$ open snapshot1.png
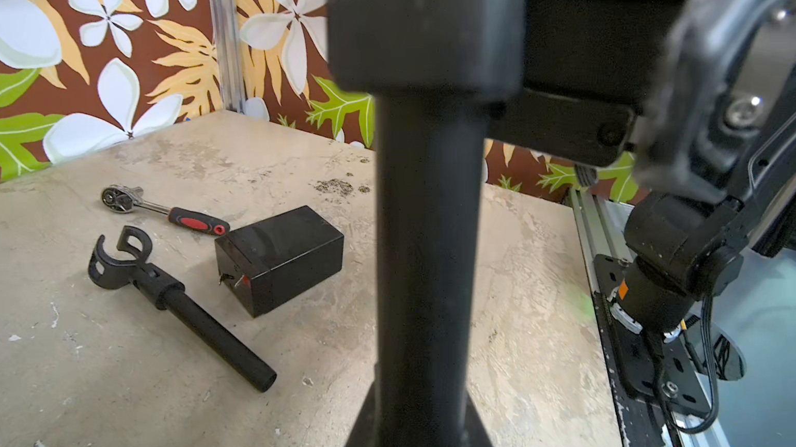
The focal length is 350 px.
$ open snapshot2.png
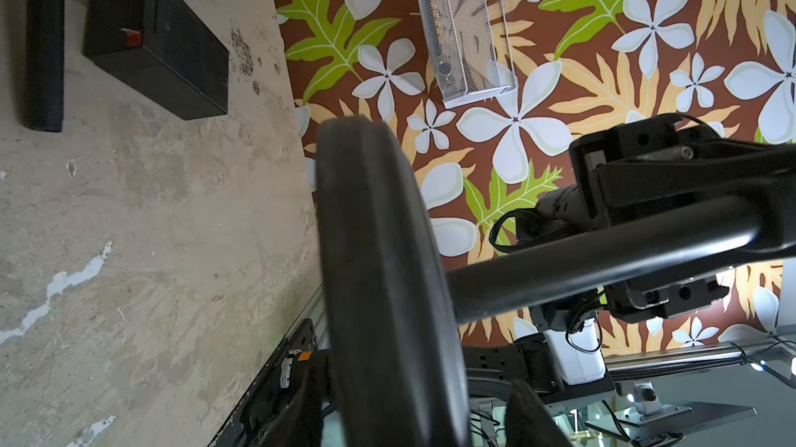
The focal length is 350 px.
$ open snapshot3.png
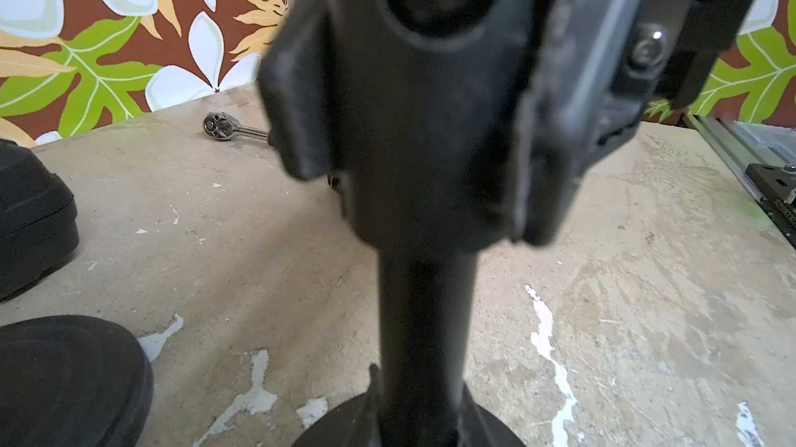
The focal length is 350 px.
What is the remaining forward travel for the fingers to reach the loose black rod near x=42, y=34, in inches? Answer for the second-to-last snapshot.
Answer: 6.5
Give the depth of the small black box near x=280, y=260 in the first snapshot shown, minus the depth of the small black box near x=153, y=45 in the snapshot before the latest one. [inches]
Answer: 2.3
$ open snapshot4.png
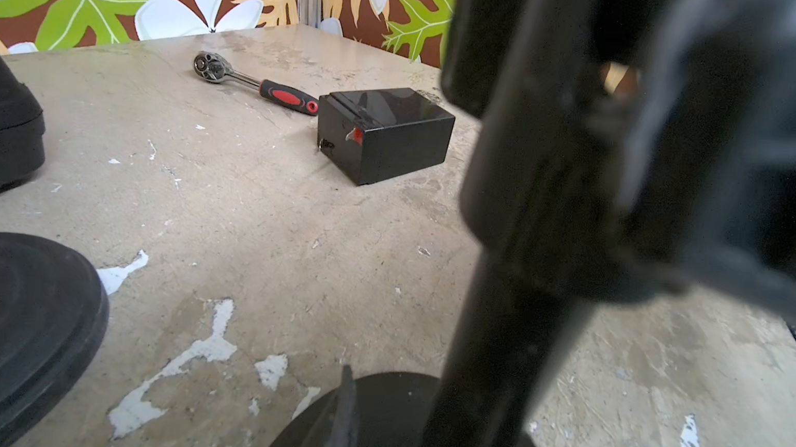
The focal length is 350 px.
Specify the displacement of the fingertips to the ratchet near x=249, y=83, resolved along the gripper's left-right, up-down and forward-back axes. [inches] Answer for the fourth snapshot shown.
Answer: 7.1 left, 1.1 up, 12.6 forward
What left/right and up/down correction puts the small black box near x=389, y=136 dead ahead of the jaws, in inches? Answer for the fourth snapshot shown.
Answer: 0.9 left, 0.4 up
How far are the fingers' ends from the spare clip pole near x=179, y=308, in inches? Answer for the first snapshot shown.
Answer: 10.8
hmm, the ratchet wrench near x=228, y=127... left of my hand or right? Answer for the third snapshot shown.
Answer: left
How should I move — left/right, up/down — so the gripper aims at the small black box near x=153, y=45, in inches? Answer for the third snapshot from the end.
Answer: 7.8 left, 2.8 up
